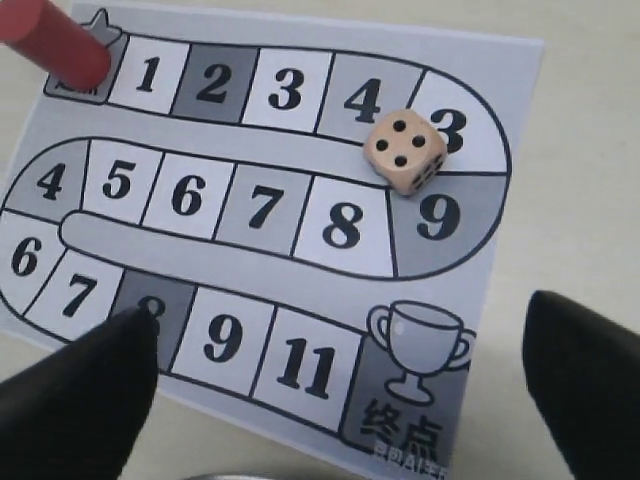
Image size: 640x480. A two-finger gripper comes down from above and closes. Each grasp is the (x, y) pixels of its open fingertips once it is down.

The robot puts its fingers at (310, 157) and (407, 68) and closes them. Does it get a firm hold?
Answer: No

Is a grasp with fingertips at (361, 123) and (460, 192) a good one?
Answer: Yes

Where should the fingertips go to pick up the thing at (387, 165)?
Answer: [[367, 199], [444, 119]]

